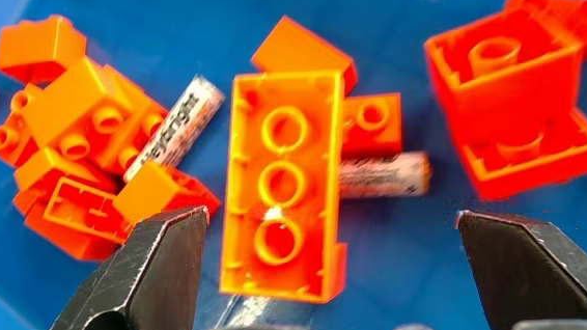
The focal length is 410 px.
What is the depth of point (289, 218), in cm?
11.8
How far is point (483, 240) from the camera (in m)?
0.093
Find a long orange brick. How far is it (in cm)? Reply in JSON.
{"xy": [282, 187], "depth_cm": 12.2}
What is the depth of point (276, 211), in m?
0.119
